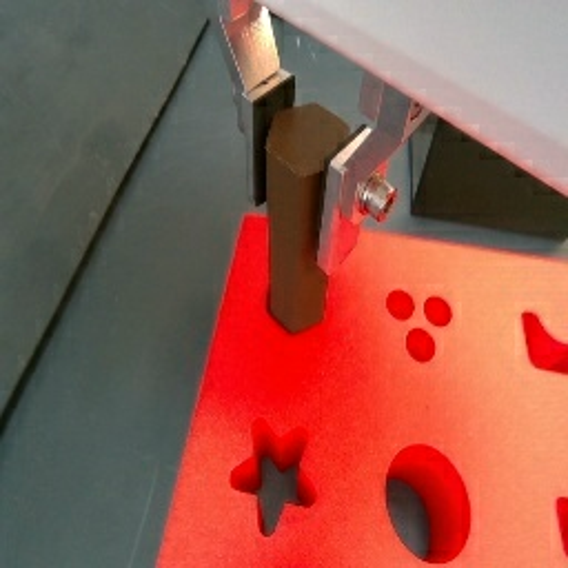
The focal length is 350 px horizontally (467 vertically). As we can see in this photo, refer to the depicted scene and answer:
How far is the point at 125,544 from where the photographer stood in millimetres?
190

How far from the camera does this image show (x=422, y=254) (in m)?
0.21

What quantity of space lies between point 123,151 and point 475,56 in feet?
1.02

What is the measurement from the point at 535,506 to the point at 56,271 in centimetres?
30.3

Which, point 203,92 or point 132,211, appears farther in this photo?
point 203,92

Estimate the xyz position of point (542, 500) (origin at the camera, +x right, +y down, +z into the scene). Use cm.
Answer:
(11.3, 6.9, 14.7)

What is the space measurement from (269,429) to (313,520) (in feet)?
0.12

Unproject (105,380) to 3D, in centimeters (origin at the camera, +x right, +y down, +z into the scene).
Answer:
(-11.6, 4.8, 23.3)

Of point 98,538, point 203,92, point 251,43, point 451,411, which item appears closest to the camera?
point 251,43

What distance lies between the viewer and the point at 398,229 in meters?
0.28

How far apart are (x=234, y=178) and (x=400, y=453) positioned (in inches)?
8.80

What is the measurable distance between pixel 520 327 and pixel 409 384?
0.225 feet

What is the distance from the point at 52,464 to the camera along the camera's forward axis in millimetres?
210

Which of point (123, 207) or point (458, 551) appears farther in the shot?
point (123, 207)

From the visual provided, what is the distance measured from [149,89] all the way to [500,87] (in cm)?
35.1

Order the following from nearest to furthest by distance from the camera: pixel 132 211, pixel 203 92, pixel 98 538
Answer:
1. pixel 98 538
2. pixel 132 211
3. pixel 203 92

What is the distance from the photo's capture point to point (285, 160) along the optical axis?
4.71 inches

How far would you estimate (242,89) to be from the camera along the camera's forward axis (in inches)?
4.90

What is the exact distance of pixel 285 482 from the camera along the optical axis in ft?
0.65

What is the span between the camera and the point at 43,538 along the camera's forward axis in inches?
7.60

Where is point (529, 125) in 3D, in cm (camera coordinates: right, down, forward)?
(4.5, -2.2, 6.2)

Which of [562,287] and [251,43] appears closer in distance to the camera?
[251,43]

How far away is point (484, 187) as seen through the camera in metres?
0.26
